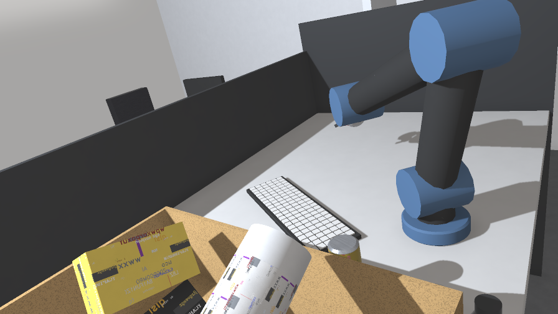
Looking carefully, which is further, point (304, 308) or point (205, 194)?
point (205, 194)

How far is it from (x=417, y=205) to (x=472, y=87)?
0.263 m

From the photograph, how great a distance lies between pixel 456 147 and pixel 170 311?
0.572m

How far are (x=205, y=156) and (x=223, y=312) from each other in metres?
0.929

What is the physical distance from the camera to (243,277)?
1.356 feet

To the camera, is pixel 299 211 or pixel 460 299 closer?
pixel 460 299

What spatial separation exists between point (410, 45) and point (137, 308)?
733 mm

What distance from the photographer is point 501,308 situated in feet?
1.450

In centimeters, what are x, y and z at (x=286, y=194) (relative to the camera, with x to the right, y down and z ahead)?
(2.3, 10.9, 108.8)

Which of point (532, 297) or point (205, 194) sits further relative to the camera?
point (532, 297)

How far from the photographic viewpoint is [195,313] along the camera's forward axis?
622 mm

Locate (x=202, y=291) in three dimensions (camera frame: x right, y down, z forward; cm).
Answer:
(-16.1, 28.5, 77.8)

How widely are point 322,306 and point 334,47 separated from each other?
4.301 feet

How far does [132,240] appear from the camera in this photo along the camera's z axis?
0.590m

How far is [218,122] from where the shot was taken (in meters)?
1.325

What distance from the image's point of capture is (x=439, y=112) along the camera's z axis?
2.054 feet

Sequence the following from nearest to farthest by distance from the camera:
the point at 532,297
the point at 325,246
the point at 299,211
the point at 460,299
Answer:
the point at 460,299
the point at 325,246
the point at 299,211
the point at 532,297

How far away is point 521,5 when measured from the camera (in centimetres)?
122.2

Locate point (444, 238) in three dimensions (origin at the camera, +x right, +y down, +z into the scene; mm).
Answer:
(337, 167, 752)

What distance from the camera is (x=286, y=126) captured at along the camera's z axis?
1.662 meters

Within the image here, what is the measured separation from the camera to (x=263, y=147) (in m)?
1.537

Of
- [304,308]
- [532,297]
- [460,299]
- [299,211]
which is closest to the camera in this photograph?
[460,299]
